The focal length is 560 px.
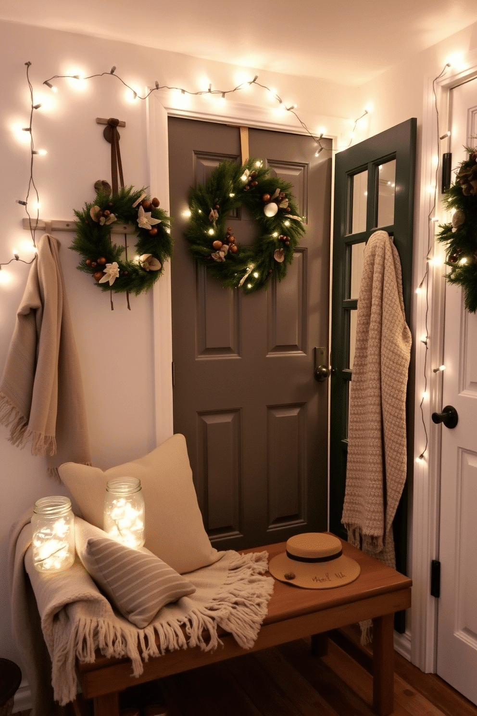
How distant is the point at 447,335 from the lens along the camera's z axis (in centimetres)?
206

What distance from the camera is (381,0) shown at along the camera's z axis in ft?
6.04

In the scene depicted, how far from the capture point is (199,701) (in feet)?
6.71

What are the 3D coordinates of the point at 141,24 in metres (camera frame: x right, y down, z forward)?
(-0.34, -1.18, 1.98)

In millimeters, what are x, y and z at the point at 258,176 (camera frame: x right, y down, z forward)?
(85, -755, 2338)

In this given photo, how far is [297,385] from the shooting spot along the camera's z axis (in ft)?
8.38

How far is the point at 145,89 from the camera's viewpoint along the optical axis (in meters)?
2.15

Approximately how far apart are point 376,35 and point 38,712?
2615 mm

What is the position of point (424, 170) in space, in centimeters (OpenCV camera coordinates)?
(69, -70, 208)

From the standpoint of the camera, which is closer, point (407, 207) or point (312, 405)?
point (407, 207)

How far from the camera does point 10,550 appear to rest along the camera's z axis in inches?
74.4

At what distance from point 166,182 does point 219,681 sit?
76.5 inches

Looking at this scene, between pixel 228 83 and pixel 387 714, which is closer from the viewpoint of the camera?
pixel 387 714

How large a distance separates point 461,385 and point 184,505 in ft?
3.56

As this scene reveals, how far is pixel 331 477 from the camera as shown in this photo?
8.75ft

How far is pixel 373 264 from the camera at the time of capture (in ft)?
7.34

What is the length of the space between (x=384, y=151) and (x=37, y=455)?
69.8 inches

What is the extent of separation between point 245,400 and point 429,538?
0.91 meters

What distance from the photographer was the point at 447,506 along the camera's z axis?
2072mm

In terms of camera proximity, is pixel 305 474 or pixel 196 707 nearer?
pixel 196 707

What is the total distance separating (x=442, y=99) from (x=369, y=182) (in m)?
0.42
